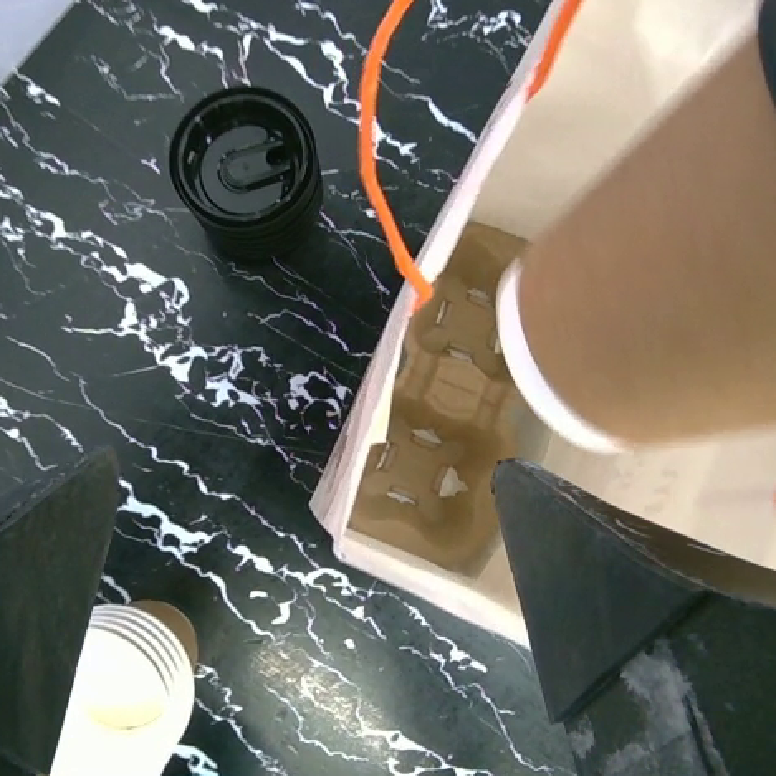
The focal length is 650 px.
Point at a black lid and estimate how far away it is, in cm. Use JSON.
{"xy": [244, 164], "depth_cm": 40.4}
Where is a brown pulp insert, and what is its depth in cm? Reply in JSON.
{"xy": [424, 497], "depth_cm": 42.8}
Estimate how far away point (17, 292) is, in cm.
45.7
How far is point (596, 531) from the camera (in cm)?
10.0
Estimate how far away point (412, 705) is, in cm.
42.0
